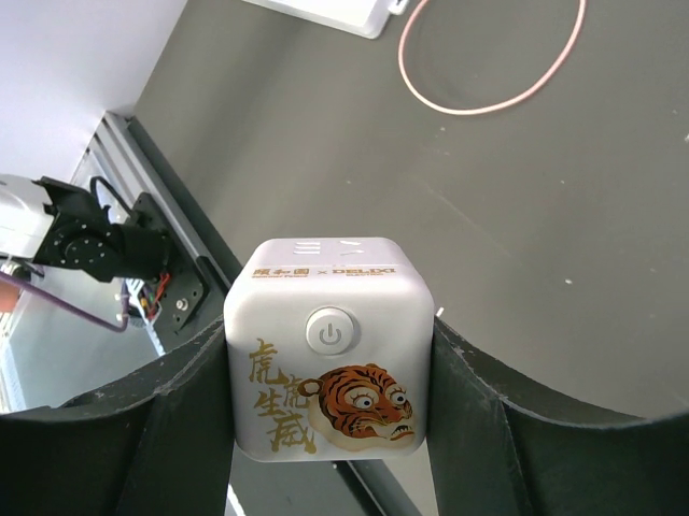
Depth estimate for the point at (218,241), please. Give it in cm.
About 48.4 cm from the camera.

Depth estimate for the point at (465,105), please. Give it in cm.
About 32.4 cm from the camera.

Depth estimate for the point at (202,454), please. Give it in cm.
About 8.7 cm from the camera.

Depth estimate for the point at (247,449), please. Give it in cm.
About 11.7 cm from the camera.

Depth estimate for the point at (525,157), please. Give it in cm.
About 29.5 cm from the camera.

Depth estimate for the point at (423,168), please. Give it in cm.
About 33.9 cm from the camera.

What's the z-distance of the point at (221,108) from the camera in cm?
Approximately 50.0 cm.

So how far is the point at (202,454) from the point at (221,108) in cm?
About 48.4 cm, straight-line.

